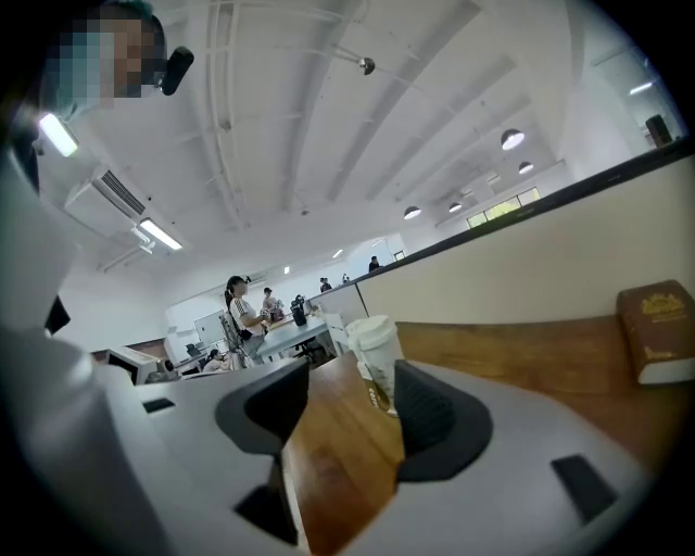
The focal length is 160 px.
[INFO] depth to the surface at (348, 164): 344 cm
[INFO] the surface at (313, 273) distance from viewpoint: 542 cm
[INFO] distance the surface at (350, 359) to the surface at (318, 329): 90 cm
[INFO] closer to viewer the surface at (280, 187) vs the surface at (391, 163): The surface at (280, 187)
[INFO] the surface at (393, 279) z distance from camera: 73 cm
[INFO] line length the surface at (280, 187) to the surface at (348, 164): 166 cm
